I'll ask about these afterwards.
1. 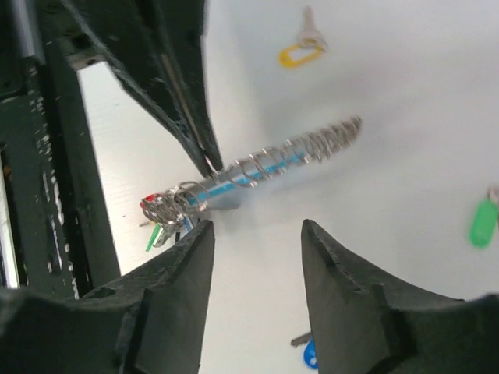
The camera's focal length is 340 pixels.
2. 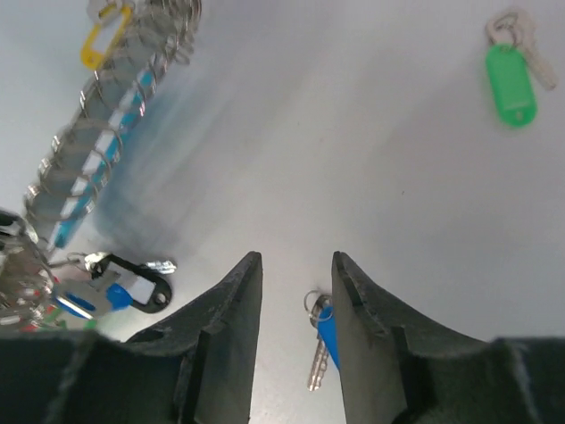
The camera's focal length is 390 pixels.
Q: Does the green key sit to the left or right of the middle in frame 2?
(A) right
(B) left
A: (A) right
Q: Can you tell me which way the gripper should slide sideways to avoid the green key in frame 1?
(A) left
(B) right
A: (A) left
